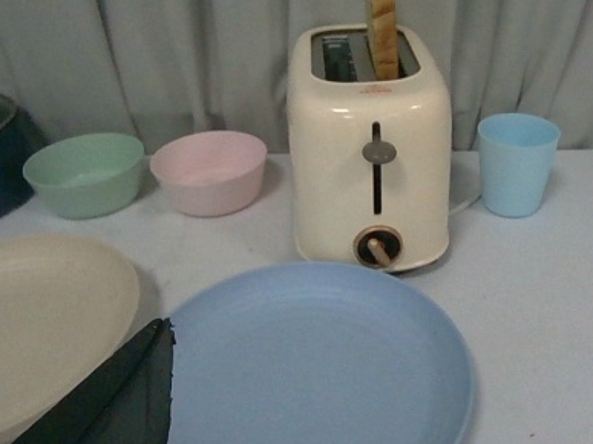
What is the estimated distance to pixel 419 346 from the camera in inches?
17.42

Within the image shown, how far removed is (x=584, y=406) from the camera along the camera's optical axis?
0.398 m

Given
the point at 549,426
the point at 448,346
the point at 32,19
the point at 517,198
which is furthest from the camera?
the point at 32,19

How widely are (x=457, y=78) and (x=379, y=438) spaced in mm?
399

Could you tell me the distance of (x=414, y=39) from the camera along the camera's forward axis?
1.805 ft

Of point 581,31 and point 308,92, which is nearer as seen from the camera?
point 308,92

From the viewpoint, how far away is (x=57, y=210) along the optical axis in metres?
0.631

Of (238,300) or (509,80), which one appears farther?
(509,80)

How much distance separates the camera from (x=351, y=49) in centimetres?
55.0

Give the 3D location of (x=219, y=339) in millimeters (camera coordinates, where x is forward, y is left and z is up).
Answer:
(466, 56, -87)

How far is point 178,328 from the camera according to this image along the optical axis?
1.506 ft

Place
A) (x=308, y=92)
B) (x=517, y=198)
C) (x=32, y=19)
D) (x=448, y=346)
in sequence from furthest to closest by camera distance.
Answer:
(x=32, y=19), (x=517, y=198), (x=308, y=92), (x=448, y=346)

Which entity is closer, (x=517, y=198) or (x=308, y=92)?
(x=308, y=92)

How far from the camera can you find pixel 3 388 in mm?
446

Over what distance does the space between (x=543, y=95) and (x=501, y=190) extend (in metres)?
0.144

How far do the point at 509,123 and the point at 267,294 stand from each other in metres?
0.299

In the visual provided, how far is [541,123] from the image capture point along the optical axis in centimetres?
57.6

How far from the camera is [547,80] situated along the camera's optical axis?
621mm

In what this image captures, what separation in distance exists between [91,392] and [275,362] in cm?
36.9

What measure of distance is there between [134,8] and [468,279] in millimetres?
423

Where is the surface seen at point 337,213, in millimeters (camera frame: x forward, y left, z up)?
(482, -33, 7)

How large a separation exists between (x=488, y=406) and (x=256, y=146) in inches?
14.81

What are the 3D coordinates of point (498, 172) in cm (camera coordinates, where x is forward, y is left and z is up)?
(55.9, -19.0, 4.7)
